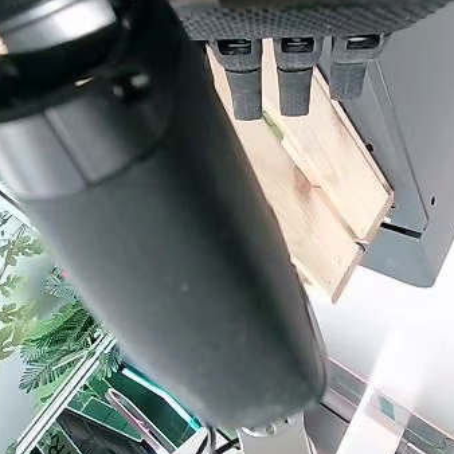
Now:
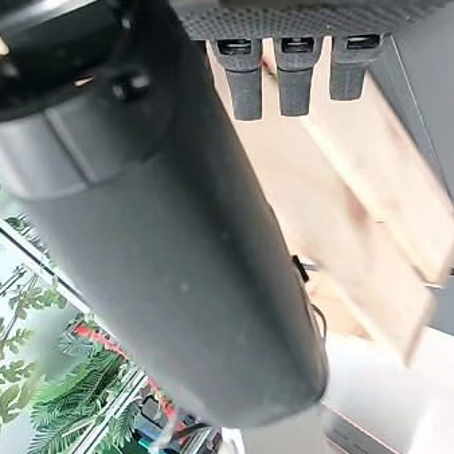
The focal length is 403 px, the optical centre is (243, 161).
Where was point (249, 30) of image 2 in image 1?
on the gripper
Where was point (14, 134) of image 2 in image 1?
on the gripper
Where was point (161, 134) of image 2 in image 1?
on the gripper
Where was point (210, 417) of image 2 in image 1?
on the gripper
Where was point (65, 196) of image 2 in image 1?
on the gripper
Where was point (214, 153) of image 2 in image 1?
on the gripper
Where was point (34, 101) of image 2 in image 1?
on the gripper
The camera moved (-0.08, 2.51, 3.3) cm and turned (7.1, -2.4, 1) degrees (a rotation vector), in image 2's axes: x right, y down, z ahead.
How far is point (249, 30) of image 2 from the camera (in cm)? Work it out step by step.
Match in image 1: it moves with the camera, so can't triangulate
Estimated depth ≈ 8.4 cm
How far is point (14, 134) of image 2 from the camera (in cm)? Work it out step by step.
Match in image 1: it moves with the camera, so can't triangulate
Estimated depth ≈ 5.2 cm
